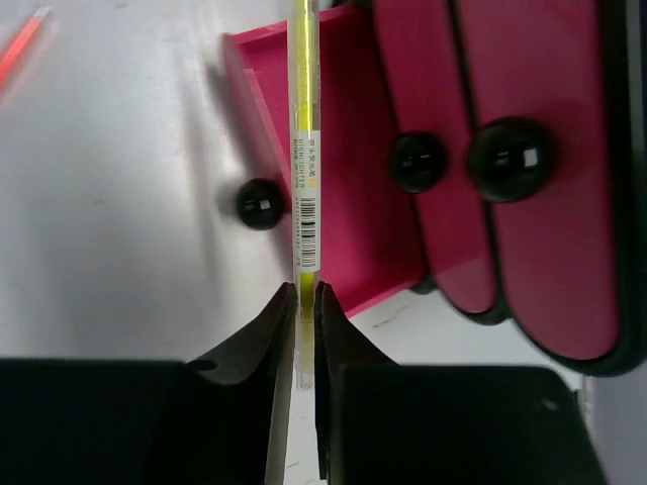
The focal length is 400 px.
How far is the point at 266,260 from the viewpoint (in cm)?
27.1

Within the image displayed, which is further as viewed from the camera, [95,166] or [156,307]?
[156,307]

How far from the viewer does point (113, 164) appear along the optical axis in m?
0.226

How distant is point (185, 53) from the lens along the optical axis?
230 millimetres

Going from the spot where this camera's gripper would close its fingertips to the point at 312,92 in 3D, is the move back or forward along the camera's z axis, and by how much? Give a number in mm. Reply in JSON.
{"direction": "back", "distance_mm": 30}

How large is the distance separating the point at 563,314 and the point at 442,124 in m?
0.097

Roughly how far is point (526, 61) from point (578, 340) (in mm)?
110

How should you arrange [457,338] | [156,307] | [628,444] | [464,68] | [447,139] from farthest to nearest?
[628,444], [457,338], [156,307], [447,139], [464,68]

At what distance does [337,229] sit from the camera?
0.275 meters

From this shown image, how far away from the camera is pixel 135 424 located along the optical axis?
0.030 m

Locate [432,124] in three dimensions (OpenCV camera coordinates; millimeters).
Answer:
(51, -58, 187)

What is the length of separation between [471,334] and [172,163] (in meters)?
0.286

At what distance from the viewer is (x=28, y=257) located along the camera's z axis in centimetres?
21.9

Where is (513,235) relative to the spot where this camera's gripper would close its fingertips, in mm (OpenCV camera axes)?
(87, -22, 19)

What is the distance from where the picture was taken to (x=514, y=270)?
0.578 feet

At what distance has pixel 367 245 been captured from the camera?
0.286 m

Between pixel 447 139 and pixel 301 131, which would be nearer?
pixel 301 131

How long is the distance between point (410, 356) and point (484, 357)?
0.085 m

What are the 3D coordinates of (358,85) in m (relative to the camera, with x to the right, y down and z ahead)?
(0.022, -0.106, 0.256)

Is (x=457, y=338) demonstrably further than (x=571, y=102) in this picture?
Yes

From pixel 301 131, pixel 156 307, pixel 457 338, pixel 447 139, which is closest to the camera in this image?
pixel 301 131

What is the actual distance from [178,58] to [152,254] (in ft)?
0.385

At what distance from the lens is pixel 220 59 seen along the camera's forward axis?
0.237m

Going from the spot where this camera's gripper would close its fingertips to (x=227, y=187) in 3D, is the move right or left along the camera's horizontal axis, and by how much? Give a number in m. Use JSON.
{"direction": "left", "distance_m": 0.055}

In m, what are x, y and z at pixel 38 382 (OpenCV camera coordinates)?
(-0.024, 0.011, 0.032)

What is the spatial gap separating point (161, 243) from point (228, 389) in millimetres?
221

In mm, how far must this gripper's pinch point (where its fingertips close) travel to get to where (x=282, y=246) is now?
127
